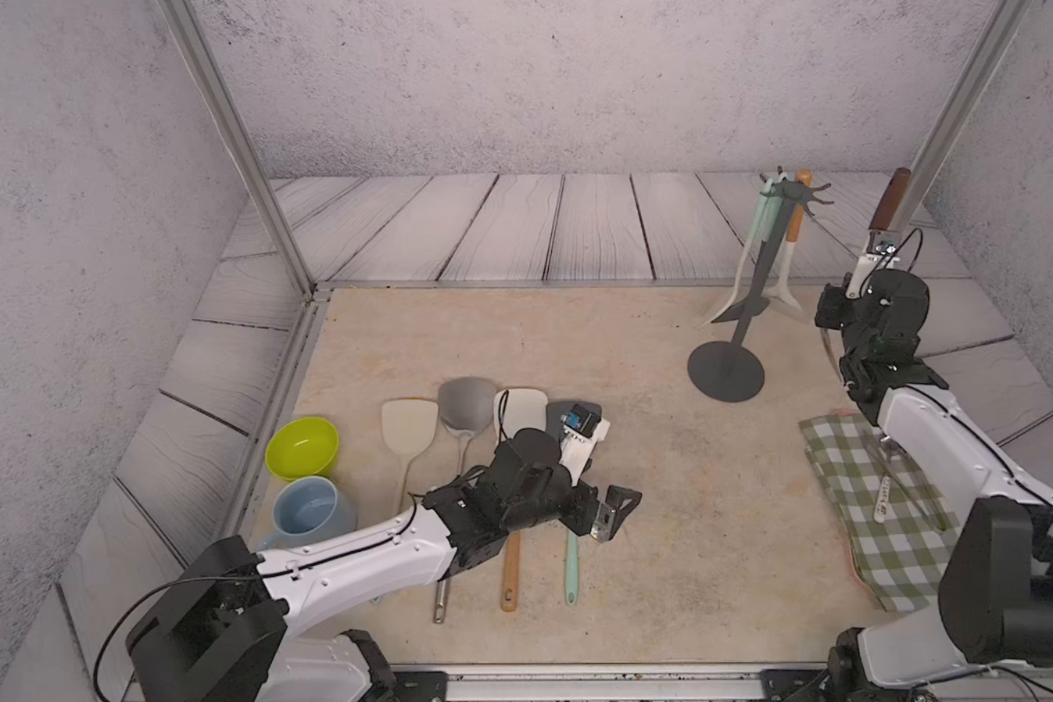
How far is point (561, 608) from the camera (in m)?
0.83
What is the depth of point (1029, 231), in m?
0.84
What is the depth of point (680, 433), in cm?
101.0
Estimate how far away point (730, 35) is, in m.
0.90
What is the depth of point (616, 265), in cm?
125.0
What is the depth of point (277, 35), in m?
0.89
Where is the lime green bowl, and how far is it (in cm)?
(302, 446), 97.8 cm
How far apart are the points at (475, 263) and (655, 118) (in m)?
0.47
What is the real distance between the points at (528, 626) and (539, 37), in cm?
85.9
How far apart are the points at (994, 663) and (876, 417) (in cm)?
24.5
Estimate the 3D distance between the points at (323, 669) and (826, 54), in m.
1.05
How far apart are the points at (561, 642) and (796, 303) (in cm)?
63.5
